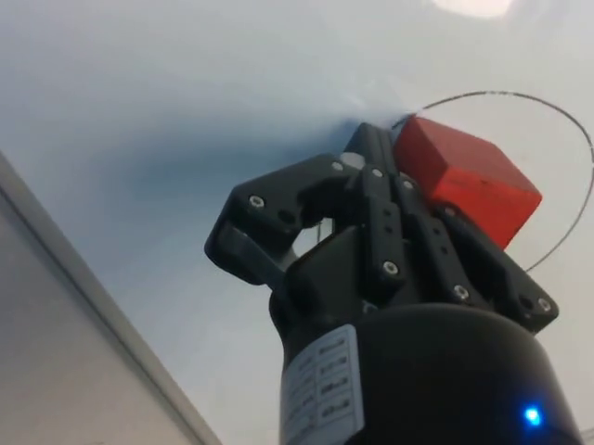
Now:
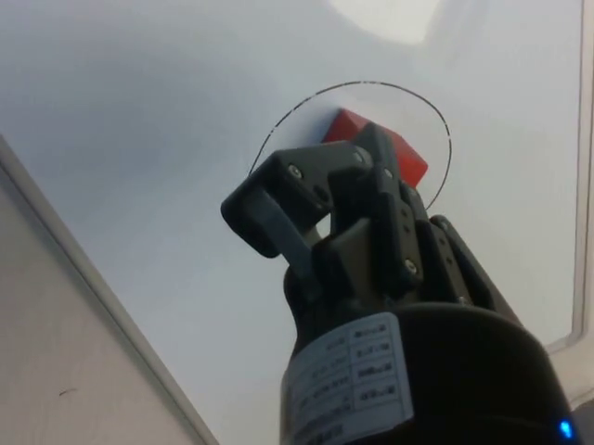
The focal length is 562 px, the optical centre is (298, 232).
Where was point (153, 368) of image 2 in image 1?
[195, 425]
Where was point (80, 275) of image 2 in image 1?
[109, 325]
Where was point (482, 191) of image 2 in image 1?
out of view
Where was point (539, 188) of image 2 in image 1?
out of view
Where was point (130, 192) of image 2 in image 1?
[171, 230]
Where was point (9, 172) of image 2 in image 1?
[18, 207]
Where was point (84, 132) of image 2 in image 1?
[113, 157]
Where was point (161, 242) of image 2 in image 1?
[208, 288]
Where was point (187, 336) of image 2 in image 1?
[237, 391]
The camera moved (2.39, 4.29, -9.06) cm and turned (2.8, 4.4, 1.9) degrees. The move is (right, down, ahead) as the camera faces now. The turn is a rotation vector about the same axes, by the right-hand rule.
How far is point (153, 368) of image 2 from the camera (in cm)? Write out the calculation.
In image 1: (195, 425)
Lens distortion: small
With the camera's turn undone = (195, 425) rotated by (-2.8, -4.4, -1.9) degrees = (155, 464)
Parallax in y = 464 - 368 = 96 px
Pixels from centre = 464 - 232 = 232 px
Depth = (focal length * move down - pixels from centre * move ahead) / parallax = (562 * 4.29 - 232 * (-9.06)) / 96 = (2410.98 - (-2101.92)) / 96 = 4512.9 / 96 = 47.0 cm
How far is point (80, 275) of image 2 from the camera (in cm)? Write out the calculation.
In image 1: (109, 325)
Lens distortion: small
With the camera's turn undone = (109, 325) rotated by (-2.8, -4.4, -1.9) degrees = (61, 364)
Parallax in y = 364 - 275 = 89 px
Pixels from centre = 364 - 232 = 132 px
Depth = (focal length * move down - pixels from centre * move ahead) / parallax = (562 * 4.29 - 132 * (-9.06)) / 89 = (2410.98 - (-1195.92)) / 89 = 3606.9 / 89 = 40.5 cm
